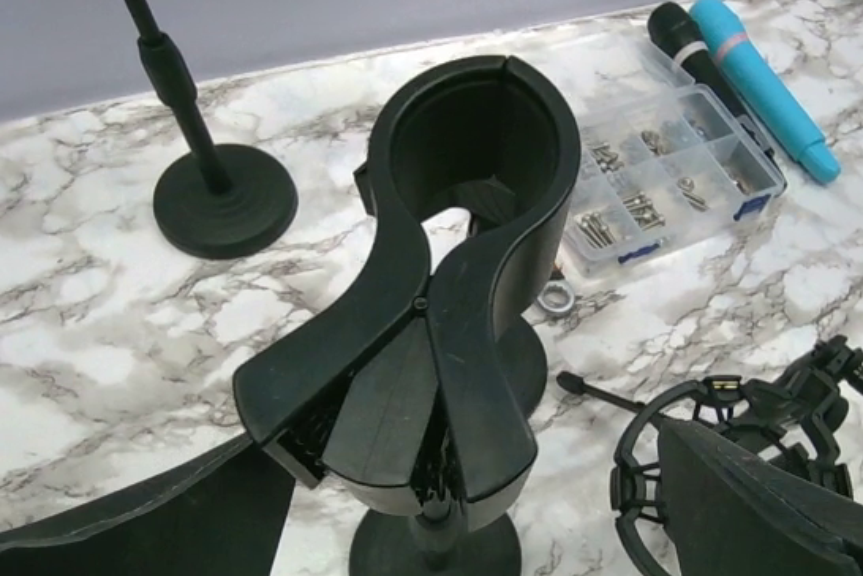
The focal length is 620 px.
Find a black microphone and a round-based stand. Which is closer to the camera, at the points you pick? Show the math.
Black microphone: pixel (675, 34), depth ~ 60.8 cm
Round-based stand: pixel (233, 223), depth ~ 48.1 cm
Depths: 48.1 < 60.8
Closer to the camera: round-based stand
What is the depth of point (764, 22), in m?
0.689
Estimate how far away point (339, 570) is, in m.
0.393
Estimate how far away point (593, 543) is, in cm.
41.7
